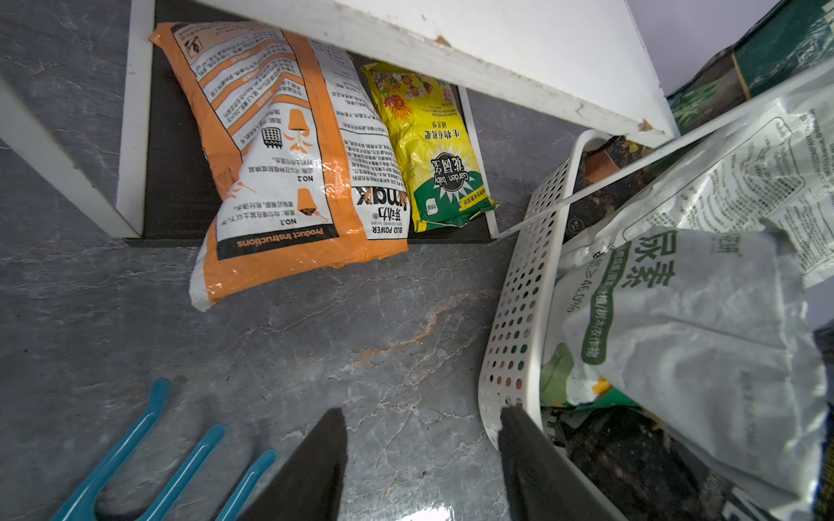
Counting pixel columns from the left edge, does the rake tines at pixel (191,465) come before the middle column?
yes
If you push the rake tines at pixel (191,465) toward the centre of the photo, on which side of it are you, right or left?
left
